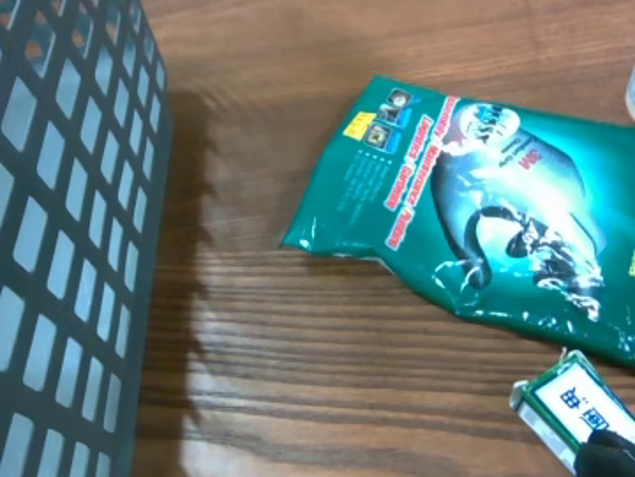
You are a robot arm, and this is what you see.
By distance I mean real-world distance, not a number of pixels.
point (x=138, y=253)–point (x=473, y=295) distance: 18 centimetres.
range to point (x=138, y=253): 31 centimetres.
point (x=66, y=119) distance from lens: 23 centimetres.
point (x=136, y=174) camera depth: 31 centimetres.
